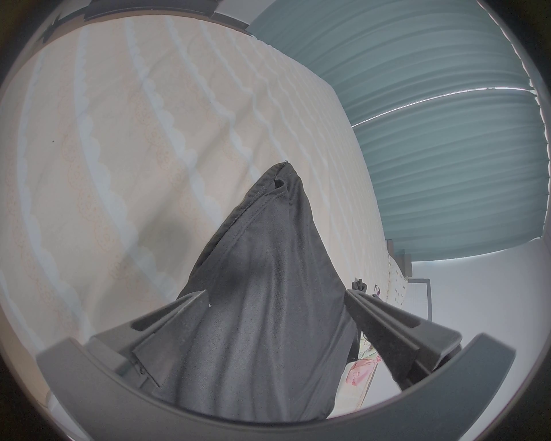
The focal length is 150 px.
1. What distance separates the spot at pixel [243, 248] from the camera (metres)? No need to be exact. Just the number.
0.15
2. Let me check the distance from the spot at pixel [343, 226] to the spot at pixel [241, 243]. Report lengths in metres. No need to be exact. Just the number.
0.32
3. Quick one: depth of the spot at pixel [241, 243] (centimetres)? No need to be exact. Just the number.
15
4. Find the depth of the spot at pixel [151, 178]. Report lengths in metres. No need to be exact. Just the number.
0.10
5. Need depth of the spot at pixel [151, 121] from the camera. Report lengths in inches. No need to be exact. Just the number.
4
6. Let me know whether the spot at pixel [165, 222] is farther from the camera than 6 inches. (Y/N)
N
